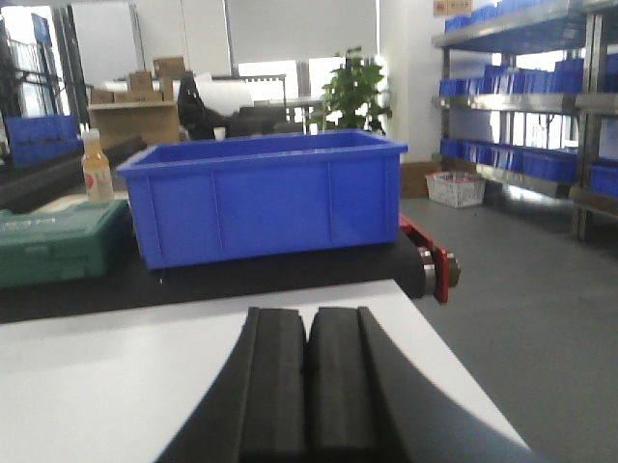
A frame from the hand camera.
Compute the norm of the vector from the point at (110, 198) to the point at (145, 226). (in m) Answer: about 0.520 m
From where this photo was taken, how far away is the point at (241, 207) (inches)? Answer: about 31.2 in
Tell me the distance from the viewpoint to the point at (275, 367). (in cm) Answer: about 9.2 cm
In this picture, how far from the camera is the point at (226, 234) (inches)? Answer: about 31.5 in
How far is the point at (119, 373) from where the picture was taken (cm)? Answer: about 57.8 cm
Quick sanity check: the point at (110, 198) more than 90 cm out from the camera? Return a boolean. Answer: true
